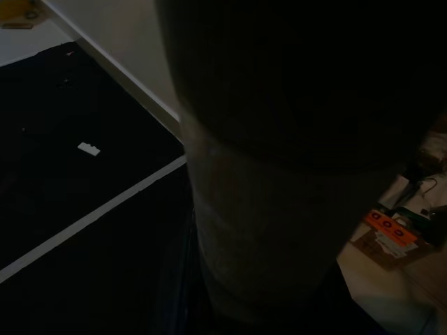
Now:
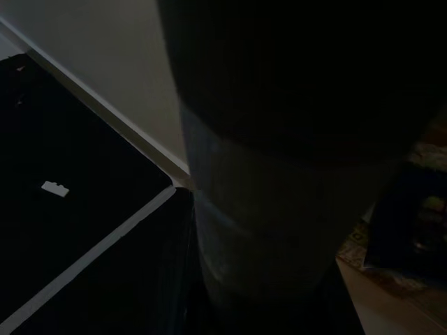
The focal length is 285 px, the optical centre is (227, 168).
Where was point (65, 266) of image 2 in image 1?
[91, 208]
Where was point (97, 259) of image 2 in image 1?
[117, 206]
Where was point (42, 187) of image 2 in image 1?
[78, 147]
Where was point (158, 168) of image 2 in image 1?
[176, 139]
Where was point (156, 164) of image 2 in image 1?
[175, 136]
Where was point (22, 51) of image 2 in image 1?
[72, 39]
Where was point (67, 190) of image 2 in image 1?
[98, 151]
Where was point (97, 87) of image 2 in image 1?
[131, 66]
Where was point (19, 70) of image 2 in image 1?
[68, 54]
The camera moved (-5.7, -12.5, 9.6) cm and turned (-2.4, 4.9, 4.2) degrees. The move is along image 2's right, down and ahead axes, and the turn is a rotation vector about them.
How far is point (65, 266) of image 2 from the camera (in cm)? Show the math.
Same point in image 1: (91, 208)
Lens distortion: small
Corrected for the turn = (91, 208) rotated by (2.4, -4.9, -4.2) degrees = (64, 209)
Disparity in y = 209 − 266 = -57 px
Pixels from centre = 209 − 168 = 41 px
Depth = (focal length × move down − pixels from centre × move ahead) ÷ disparity = (285 × (-12.5) − 41 × 9.6) ÷ (-57) = (-3562.5 − 393.6) ÷ (-57) = -3956.1 ÷ (-57) = 69.4 cm
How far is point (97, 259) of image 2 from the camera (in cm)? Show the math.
Same point in image 1: (117, 206)
Lens distortion: small
Corrected for the turn = (117, 206) rotated by (2.4, -4.9, -4.2) degrees = (91, 204)
Disparity in y = 204 − 259 = -55 px
Pixels from centre = 204 − 168 = 36 px
Depth = (focal length × move down − pixels from centre × move ahead) ÷ disparity = (285 × (-12.5) − 36 × 9.6) ÷ (-55) = (-3562.5 − 345.6) ÷ (-55) = -3908.1 ÷ (-55) = 71.1 cm
